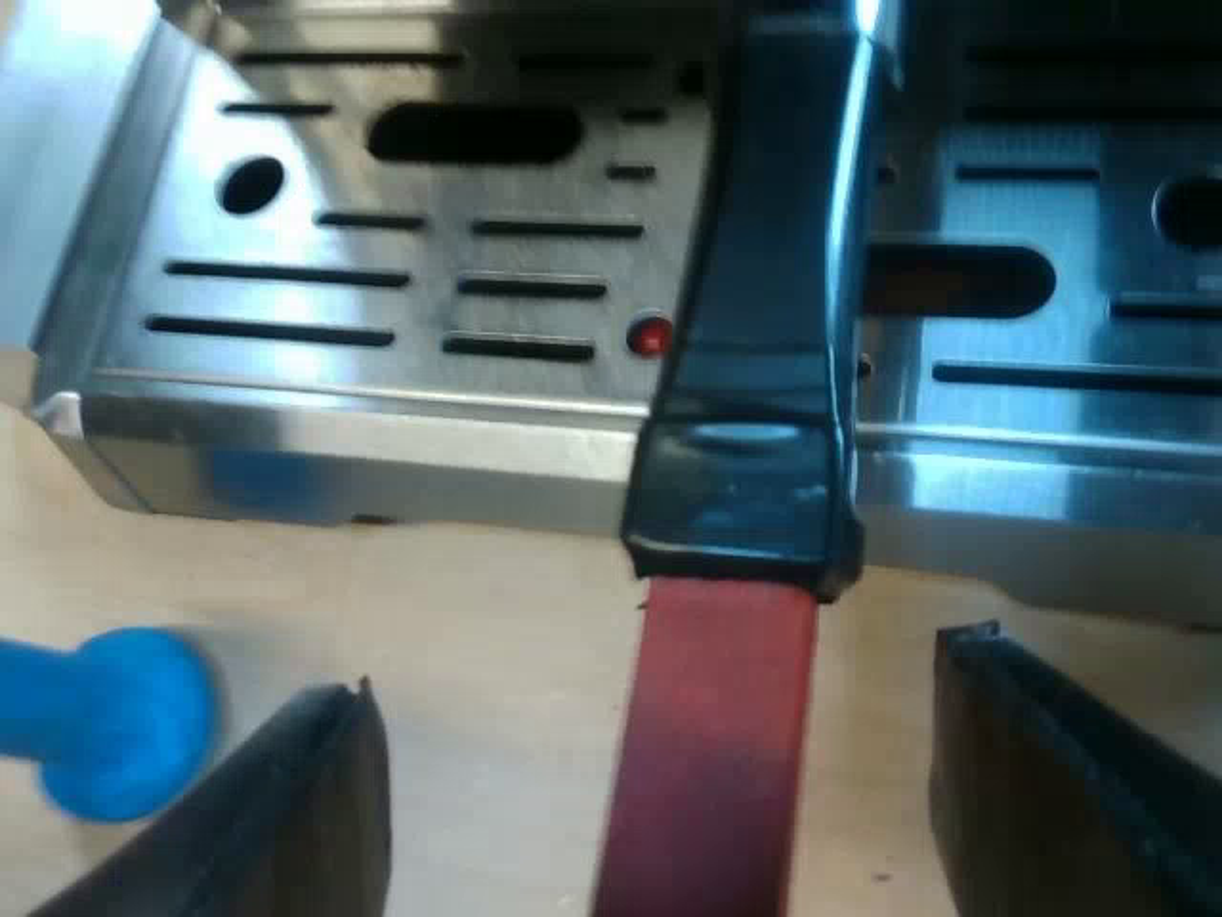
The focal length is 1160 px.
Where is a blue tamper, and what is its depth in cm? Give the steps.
Position in the image: (115, 723)
Edge pixels: (111, 629), (111, 822)
Span in pixels = 822 - 629 = 193 px
Actual span ≈ 4.9 cm
Depth = focal length · actual span / span in pixels = 1160 · 4.9 / 193 = 29.5 cm
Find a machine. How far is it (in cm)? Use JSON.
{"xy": [382, 325], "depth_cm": 27.4}
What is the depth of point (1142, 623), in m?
0.27
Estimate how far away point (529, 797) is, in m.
0.28
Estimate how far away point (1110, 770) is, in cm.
8.3
